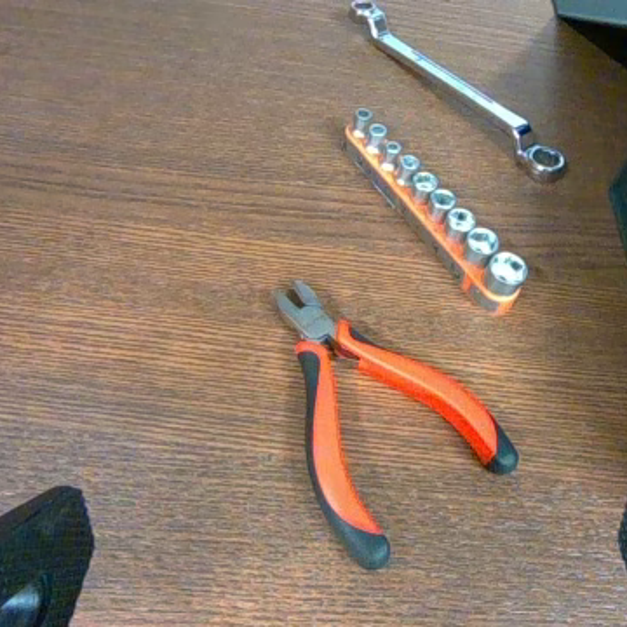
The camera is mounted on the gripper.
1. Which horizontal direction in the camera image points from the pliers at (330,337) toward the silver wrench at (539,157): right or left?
right
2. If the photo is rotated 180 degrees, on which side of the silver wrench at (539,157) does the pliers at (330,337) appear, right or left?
right
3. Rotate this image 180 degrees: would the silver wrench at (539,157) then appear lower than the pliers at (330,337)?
yes
